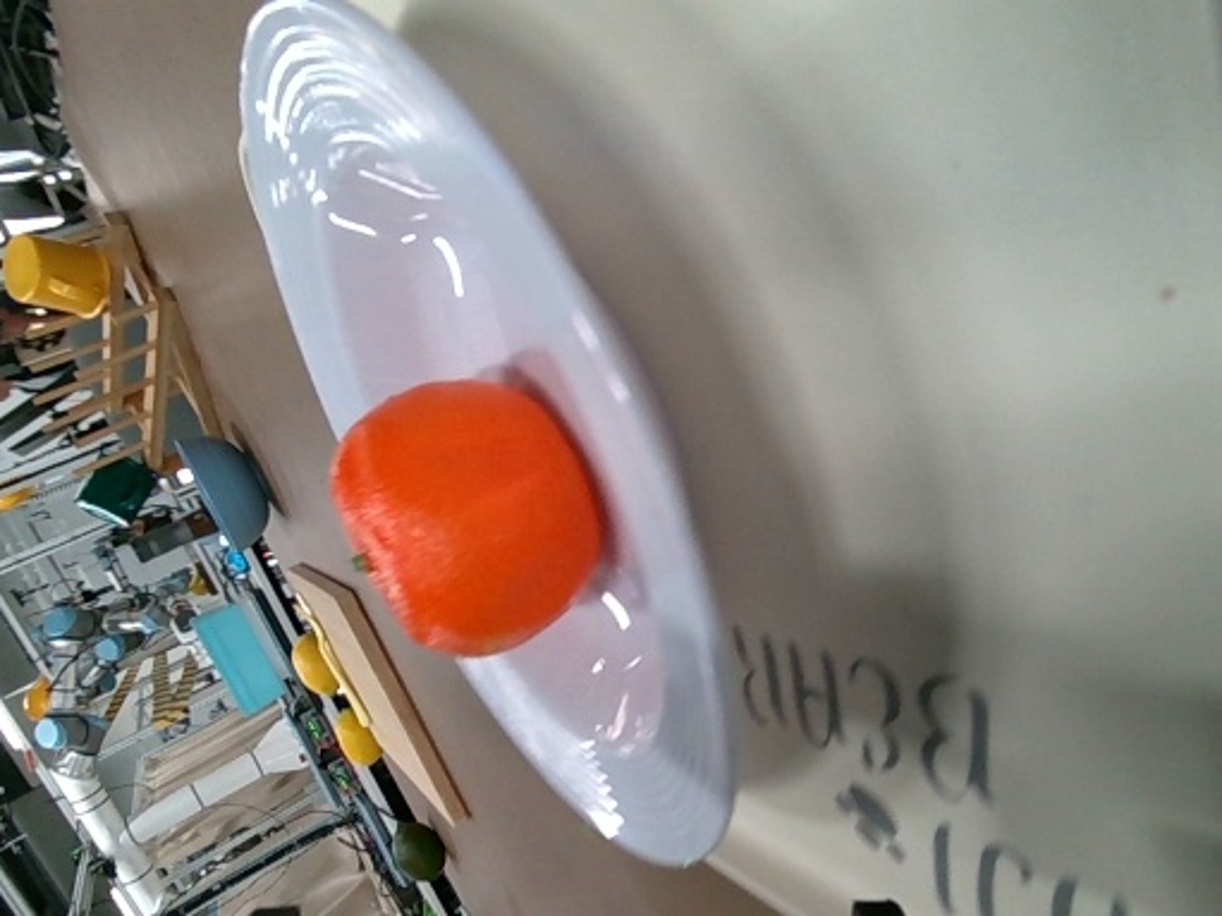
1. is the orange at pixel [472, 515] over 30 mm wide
Yes.
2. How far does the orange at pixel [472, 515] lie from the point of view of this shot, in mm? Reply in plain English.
The distance from the camera to the orange at pixel [472, 515] is 219 mm.
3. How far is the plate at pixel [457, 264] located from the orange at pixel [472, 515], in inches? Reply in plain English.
Going straight from the plate at pixel [457, 264] to the orange at pixel [472, 515] covers 3.0 in.
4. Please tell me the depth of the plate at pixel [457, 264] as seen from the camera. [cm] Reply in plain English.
In this image, the depth of the plate at pixel [457, 264] is roughly 24.8 cm.
